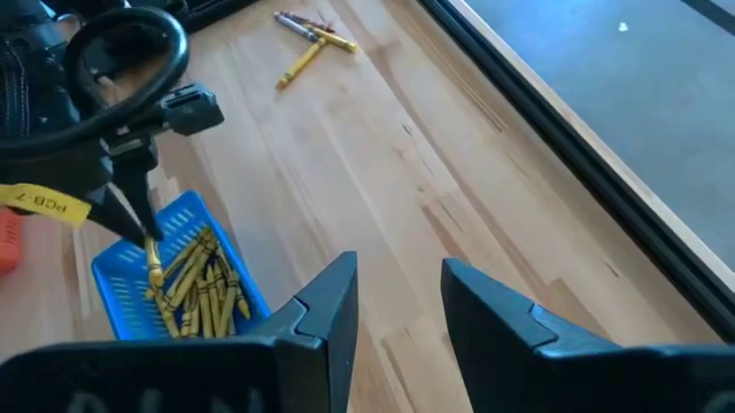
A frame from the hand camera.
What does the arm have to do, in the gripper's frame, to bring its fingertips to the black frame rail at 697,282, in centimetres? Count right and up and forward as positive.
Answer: 23.9, -10.0, 15.2
